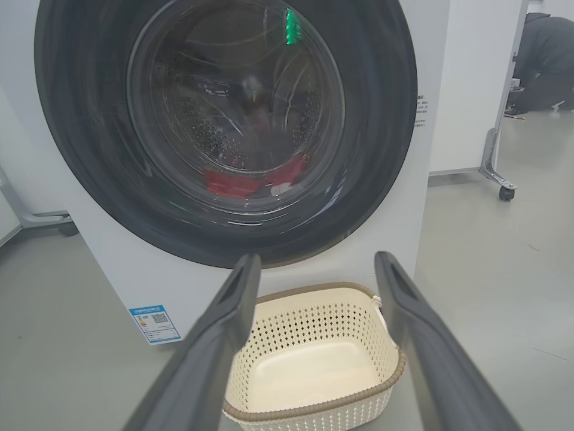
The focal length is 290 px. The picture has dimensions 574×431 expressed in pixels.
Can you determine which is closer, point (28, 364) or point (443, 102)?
point (28, 364)

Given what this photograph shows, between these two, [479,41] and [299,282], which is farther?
[479,41]

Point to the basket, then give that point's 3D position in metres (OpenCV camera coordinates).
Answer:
(313,371), at (0.052, 0.307, 0.562)

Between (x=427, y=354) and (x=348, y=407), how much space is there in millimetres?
388

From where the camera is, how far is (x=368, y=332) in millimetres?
552

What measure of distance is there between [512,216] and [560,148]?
0.955m

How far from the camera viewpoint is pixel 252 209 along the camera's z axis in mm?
507

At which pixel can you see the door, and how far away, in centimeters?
(85, 149), 41.5 centimeters

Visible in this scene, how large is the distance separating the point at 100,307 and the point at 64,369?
0.594 feet

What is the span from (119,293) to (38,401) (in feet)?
0.954

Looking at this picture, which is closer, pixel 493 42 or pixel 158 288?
pixel 158 288

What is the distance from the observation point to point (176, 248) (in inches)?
18.84

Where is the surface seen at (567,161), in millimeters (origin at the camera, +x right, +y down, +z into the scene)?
(1382, -272, 1306)

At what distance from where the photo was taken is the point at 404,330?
0.074 metres

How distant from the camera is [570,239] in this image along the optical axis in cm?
81.4

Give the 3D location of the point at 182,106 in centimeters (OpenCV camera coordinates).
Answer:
(-15.6, -16.3, 46.5)

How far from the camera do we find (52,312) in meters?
0.817

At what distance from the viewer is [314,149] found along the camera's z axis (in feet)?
1.587

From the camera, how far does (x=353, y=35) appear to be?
1.193 feet
